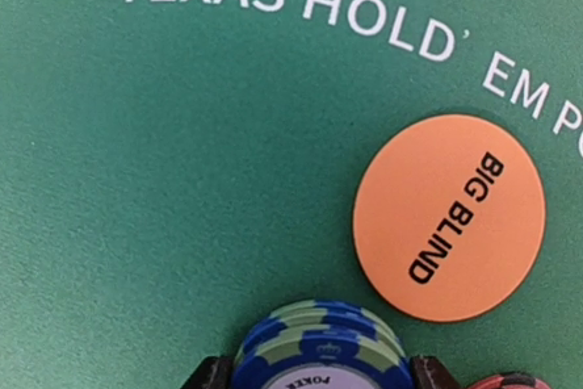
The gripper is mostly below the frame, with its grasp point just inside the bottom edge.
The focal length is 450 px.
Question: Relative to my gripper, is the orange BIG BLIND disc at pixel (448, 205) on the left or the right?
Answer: right

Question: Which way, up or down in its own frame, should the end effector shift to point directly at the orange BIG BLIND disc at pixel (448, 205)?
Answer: up

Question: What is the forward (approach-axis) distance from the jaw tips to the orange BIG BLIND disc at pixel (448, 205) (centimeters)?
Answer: 2.2 cm

